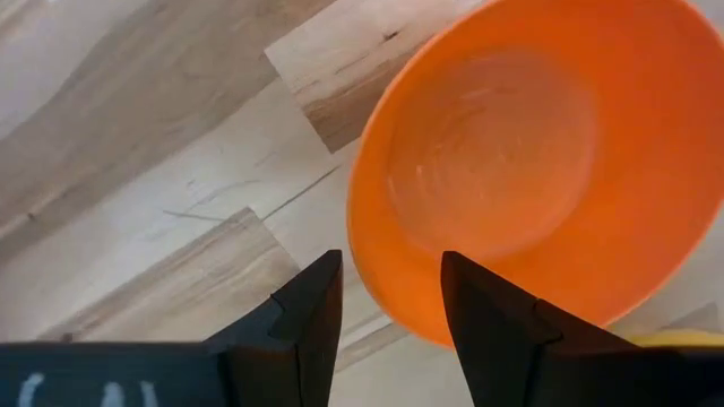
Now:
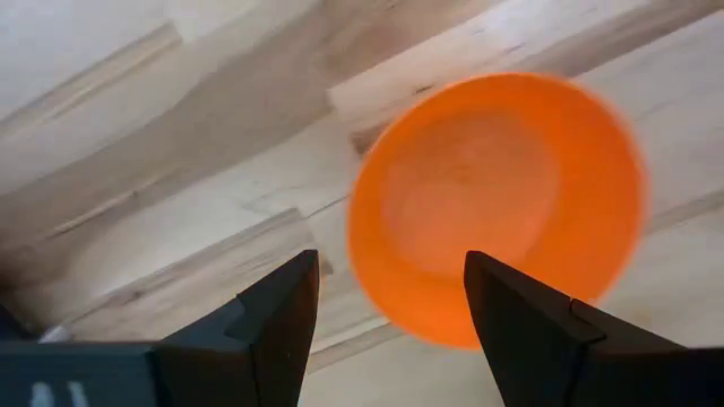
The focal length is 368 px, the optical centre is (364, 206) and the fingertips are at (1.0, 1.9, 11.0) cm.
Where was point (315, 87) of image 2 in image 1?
[246, 48]
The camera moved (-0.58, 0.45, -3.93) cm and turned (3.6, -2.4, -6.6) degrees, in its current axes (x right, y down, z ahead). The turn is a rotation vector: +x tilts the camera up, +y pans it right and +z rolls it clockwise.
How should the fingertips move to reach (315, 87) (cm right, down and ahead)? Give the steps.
Match in image 1: (246, 48)
Lens distortion: small
Without the rotation = (246, 48) rotated by (-3.6, 2.4, 6.6) degrees = (282, 65)
Disparity in x = 282 - 315 = -33 px
Pixels from centre = 282 - 364 = -82 px
Depth = (focal length * move right - pixels from centre * move ahead) / disparity = (368 * (-0.58) - (-82) * (-3.93)) / (-33) = (-213.44 - 322.26) / (-33) = -535.7 / (-33) = 16.2 cm
Right of the camera = (x - centre x) * depth / focal length = (315 - 364) * 16.2 / 368 = -2.2 cm
Down from the camera = (y - centre y) * depth / focal length = (87 - 206) * 16.2 / 368 = -5.2 cm
From the fingertips = (right, down, depth) - fingertips = (-2.2, -5.2, 16.2) - (1.0, 1.9, 11.0) = (-3.2, -7.1, 5.2) cm
Would closing now pinch that exact spot? no
